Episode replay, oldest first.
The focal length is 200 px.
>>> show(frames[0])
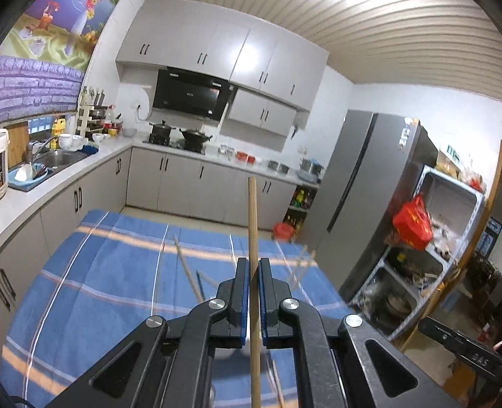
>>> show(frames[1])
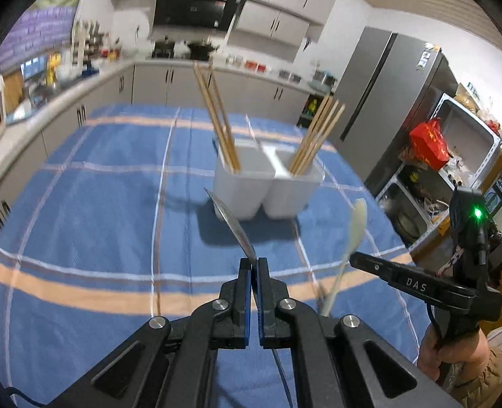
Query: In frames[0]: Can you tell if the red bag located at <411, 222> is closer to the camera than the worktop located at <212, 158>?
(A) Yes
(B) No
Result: A
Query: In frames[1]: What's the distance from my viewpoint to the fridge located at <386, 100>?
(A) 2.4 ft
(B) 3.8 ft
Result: B
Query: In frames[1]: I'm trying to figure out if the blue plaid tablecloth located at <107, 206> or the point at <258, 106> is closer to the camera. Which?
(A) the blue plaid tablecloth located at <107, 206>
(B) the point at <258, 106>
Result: A
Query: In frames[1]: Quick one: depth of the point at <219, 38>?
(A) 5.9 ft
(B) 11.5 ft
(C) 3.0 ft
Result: A
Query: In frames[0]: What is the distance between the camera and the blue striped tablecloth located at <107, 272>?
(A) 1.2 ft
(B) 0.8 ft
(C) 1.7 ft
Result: A
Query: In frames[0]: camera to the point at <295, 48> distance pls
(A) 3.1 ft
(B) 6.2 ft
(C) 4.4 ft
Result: B
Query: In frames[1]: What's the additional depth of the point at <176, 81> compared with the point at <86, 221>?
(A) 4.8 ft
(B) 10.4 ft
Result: A
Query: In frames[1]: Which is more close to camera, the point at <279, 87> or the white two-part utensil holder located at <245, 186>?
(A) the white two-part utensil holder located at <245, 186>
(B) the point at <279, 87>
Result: A
